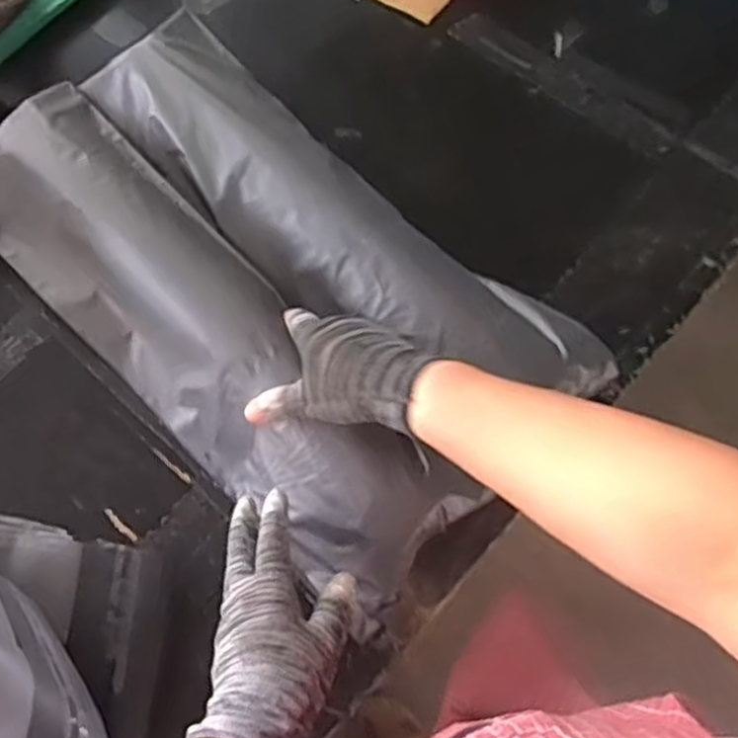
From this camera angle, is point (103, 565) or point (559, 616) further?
point (559, 616)

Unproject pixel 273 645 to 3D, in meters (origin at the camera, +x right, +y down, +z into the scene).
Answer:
(-0.060, 0.167, 0.460)

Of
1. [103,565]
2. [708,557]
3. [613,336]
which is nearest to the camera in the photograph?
[708,557]

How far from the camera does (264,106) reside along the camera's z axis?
2.441 ft

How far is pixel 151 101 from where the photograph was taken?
2.338 ft

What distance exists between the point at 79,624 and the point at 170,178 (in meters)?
0.413

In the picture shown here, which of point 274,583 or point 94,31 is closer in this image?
point 274,583

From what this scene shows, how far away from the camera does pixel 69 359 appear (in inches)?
26.82

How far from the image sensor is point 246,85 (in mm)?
746

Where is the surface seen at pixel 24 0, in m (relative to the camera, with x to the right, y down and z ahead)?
(-0.387, -0.415, 0.804)

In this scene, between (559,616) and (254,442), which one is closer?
(254,442)

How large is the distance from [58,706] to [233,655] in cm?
19.2

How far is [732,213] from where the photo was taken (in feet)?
2.764

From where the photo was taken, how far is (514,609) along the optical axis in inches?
28.56

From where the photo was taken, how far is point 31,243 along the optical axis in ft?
2.232

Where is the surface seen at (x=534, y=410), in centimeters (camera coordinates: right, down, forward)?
(9.0, 2.3, 46.1)

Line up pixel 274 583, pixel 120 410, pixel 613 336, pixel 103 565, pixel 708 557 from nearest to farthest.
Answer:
1. pixel 708 557
2. pixel 274 583
3. pixel 103 565
4. pixel 120 410
5. pixel 613 336

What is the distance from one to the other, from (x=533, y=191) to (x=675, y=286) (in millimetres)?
176

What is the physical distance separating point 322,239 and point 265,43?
1.094 feet

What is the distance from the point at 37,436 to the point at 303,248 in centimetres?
29.3

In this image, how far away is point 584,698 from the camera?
0.664 m

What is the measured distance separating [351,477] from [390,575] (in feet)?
0.262

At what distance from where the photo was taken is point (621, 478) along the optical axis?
431mm
